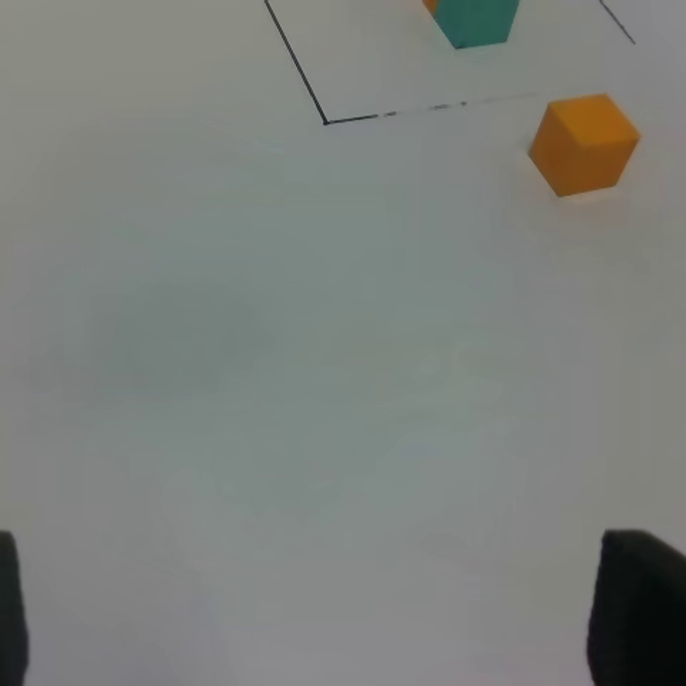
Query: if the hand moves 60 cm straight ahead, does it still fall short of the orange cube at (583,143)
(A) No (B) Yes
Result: A
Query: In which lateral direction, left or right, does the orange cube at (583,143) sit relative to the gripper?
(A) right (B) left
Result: A
